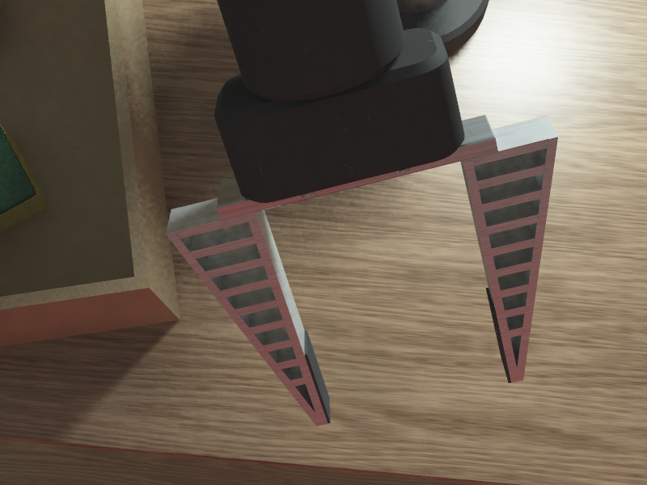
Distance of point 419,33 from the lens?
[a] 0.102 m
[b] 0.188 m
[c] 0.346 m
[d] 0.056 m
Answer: c
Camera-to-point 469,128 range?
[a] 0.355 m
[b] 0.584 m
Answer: a
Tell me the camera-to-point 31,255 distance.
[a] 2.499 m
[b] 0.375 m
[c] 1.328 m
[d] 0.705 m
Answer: d
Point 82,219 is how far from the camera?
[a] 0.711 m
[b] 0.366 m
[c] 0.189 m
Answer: a
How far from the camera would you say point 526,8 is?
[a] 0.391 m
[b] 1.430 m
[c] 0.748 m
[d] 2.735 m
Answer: c
